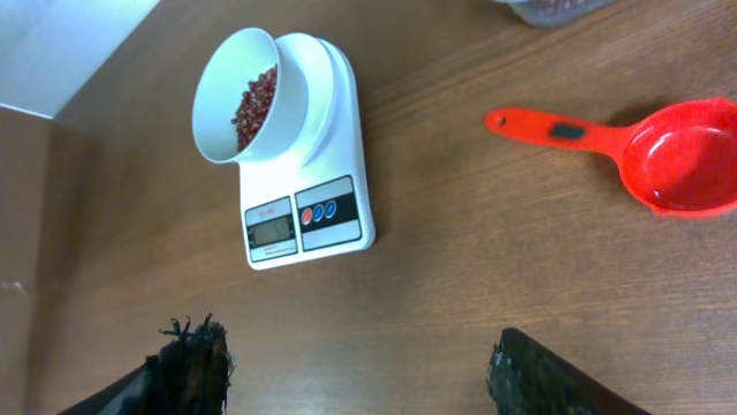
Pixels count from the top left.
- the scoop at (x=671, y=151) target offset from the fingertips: 0.17 m to the right / 0.01 m up / 0.13 m forward
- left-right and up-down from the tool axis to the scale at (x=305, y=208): 0.06 m to the left / 0.07 m down
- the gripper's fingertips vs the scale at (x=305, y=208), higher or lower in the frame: lower
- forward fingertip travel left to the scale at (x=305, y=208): 0.24 m
